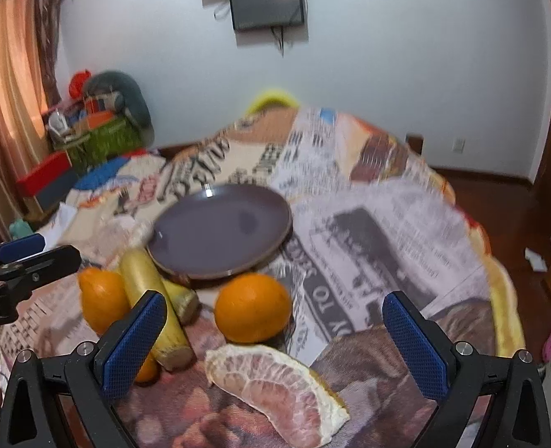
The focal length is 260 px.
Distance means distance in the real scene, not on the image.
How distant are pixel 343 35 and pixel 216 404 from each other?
156.9cm

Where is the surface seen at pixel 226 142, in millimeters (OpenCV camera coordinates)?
(-118, -197, 590)

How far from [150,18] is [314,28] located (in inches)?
41.18

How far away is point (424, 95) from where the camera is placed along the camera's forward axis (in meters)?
1.222

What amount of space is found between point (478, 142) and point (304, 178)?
1689mm

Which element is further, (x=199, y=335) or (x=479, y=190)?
(x=479, y=190)

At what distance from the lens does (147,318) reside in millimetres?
89

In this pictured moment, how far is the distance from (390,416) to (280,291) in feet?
0.449

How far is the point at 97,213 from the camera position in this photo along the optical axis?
0.420 meters

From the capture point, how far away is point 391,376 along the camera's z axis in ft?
0.556

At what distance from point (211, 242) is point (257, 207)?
0.272ft

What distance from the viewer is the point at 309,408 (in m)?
0.136

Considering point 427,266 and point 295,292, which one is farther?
point 427,266

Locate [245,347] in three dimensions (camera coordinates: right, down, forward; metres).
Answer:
(-0.023, 0.096, 0.182)

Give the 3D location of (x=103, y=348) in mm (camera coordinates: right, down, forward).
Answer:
(-58, 42, 64)

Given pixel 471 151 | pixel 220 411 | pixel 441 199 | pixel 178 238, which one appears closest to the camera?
pixel 220 411

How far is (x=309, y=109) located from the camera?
69.5 centimetres

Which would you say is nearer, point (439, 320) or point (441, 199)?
point (439, 320)

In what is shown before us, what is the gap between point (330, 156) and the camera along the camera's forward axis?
52.1cm

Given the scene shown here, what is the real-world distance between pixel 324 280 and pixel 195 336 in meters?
0.135

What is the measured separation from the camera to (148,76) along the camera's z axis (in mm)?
1356

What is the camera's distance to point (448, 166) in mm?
1474

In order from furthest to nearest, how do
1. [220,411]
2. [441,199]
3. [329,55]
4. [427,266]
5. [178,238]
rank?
[329,55], [441,199], [178,238], [427,266], [220,411]
